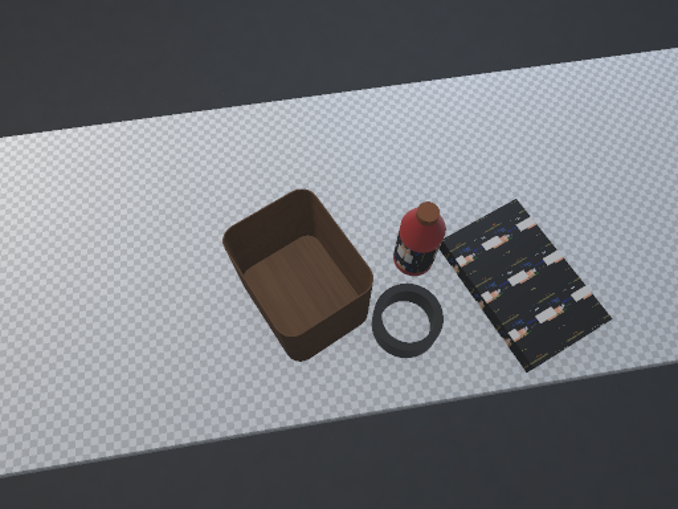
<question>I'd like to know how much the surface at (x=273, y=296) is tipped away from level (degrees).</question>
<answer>0°</answer>
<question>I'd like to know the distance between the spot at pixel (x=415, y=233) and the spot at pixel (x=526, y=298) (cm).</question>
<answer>20.6 centimeters</answer>
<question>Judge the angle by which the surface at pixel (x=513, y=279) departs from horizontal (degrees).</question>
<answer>0°</answer>
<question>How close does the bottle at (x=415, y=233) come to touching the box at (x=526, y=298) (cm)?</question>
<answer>1.2 centimeters</answer>
